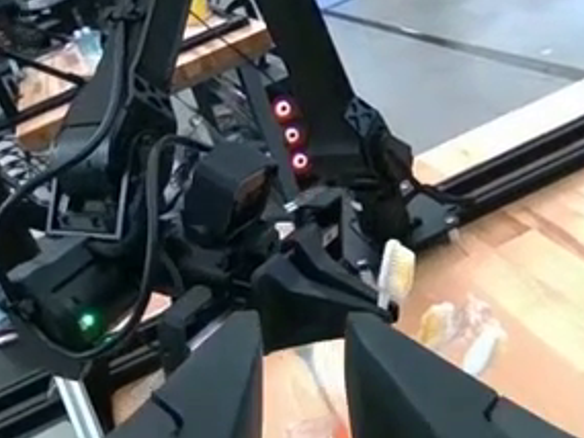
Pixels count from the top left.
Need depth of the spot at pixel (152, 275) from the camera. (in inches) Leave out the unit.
15.6
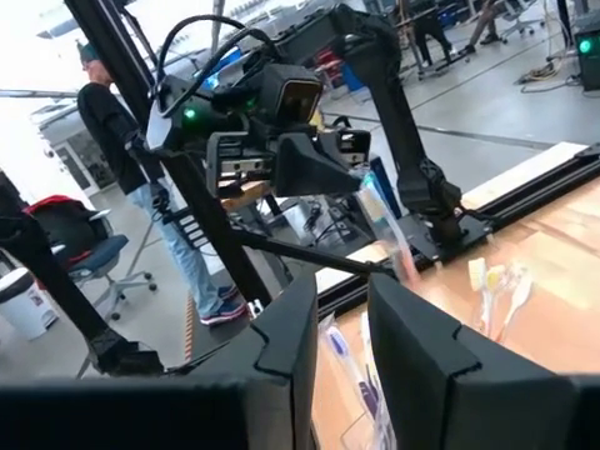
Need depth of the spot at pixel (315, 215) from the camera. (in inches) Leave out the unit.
118.1
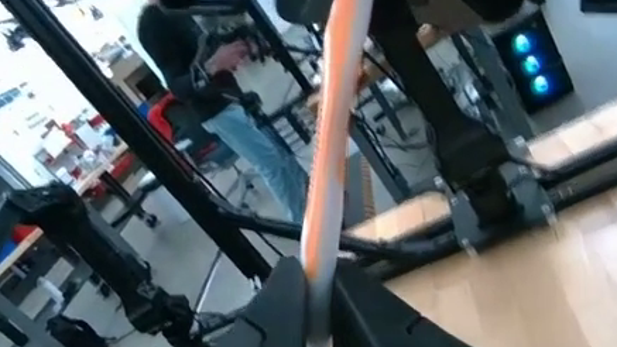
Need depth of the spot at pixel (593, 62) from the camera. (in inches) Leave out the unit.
96.7
